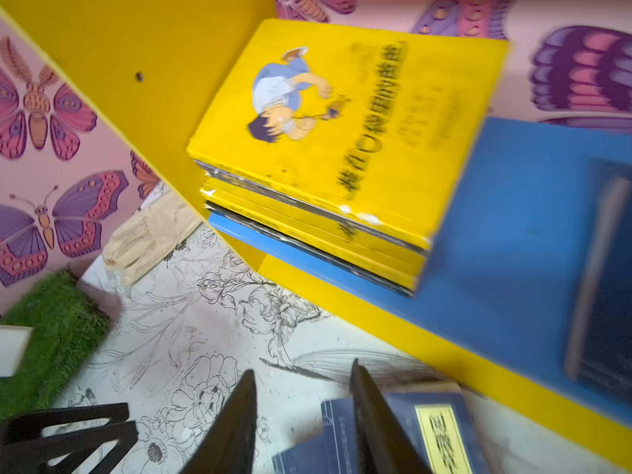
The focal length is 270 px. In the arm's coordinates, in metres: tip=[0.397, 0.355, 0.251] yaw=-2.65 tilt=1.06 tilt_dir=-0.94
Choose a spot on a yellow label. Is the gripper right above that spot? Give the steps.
Yellow label: pixel (435, 412)
Where the gripper would land: (358, 405)
Gap right in the picture: about 0.072 m
Gap up in the picture: about -0.008 m
Picture right, in the arm's axes = (cos(yaw), sin(yaw)) = (cos(-2.65), sin(-2.65)) = (-0.882, -0.472)
Picture up, in the arm's axes = (-sin(yaw), cos(yaw)) = (0.472, -0.882)
Move = gap right * picture right + gap up * picture up = 0.072 * (-0.882, -0.472) + (-0.008) * (0.472, -0.882) = (-0.067, -0.027) m
New position = tip + move = (0.397, 0.355) + (-0.067, -0.027) = (0.330, 0.328) m
Distance to move = sqrt((-0.067)^2 + (-0.027)^2) = 0.072 m
Lined up (within 0.02 m)? 0.072 >= 0.02, so no
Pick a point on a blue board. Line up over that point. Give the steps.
Blue board: pixel (493, 300)
Where the gripper would land: (358, 405)
Gap right in the picture: about 0.111 m
Gap up in the picture: about 0.052 m
Picture right, in the arm's axes = (cos(yaw), sin(yaw)) = (cos(-2.65), sin(-2.65)) = (-0.882, -0.472)
Picture up, in the arm's axes = (-sin(yaw), cos(yaw)) = (0.472, -0.882)
Move = gap right * picture right + gap up * picture up = 0.111 * (-0.882, -0.472) + 0.052 * (0.472, -0.882) = (-0.073, -0.098) m
New position = tip + move = (0.397, 0.355) + (-0.073, -0.098) = (0.324, 0.257) m
Distance to move = sqrt((-0.073)^2 + (-0.098)^2) = 0.122 m
Already lined up (within 0.02 m)? 0.122 >= 0.02, so no
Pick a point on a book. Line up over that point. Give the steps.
Book: pixel (343, 117)
Where the gripper would land: (358, 405)
Gap right in the picture: about 0.028 m, ignoring height (the point only appears left of the landing spot because of the viewpoint)
Gap up in the picture: about 0.163 m
Picture right, in the arm's axes = (cos(yaw), sin(yaw)) = (cos(-2.65), sin(-2.65)) = (-0.882, -0.472)
Picture up, in the arm's axes = (-sin(yaw), cos(yaw)) = (0.472, -0.882)
Move = gap right * picture right + gap up * picture up = 0.028 * (-0.882, -0.472) + 0.163 * (0.472, -0.882) = (0.052, -0.157) m
New position = tip + move = (0.397, 0.355) + (0.052, -0.157) = (0.449, 0.198) m
Distance to move = sqrt(0.052^2 + (-0.157)^2) = 0.165 m
Already lined up (within 0.02 m)? 0.165 >= 0.02, so no
